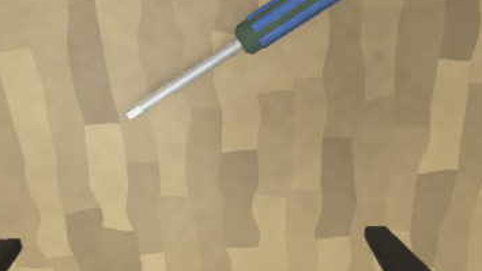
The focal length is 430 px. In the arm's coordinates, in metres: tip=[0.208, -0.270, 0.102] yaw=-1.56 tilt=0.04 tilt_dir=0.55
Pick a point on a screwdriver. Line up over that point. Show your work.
Screwdriver: pixel (264, 26)
Where the gripper would land: (210, 115)
Offset right in the picture ~ 0.034 m
Offset up in the picture ~ 0.054 m
Picture right, in the arm's axes = (cos(yaw), sin(yaw)) = (cos(-1.56), sin(-1.56)) = (0.011, -1.000)
Picture up, in the arm's axes = (-sin(yaw), cos(yaw)) = (1.000, 0.011)
Move = offset right * picture right + offset up * picture up = 0.034 * (0.011, -1.000) + 0.054 * (1.000, 0.011) = (0.054, -0.033) m
Goal = tip + move = (0.208, -0.270) + (0.054, -0.033) = (0.262, -0.303) m
Length of the move = sqrt(0.054**2 + (-0.033)**2) = 0.063 m
Already lined up (within 0.02 m)? 0.063 >= 0.02, so no
